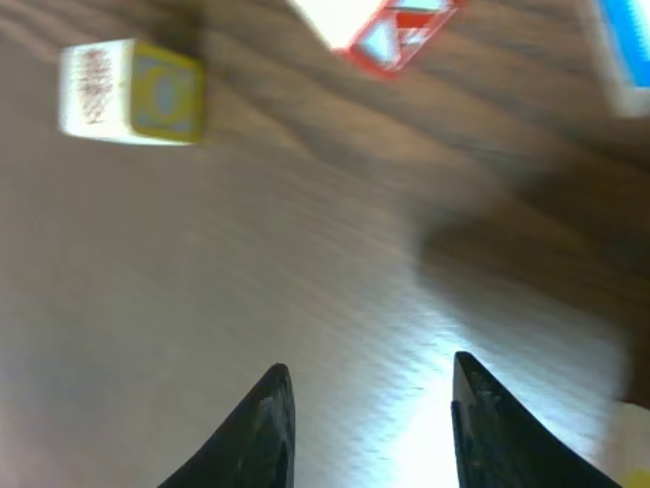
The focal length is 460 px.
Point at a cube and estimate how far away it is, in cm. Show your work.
Location: (132, 85)
Endpoints: (131, 40), (131, 143)
Apparent size = 143 − 40 = 103 px
Real size ≈ 3.1 cm
Distance from the camera = focal length × real size / apparent size = 460 × 3.1 / 103 = 13.8 cm
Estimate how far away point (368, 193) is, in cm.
13.8
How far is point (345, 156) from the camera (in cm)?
14.1
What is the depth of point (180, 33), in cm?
16.9
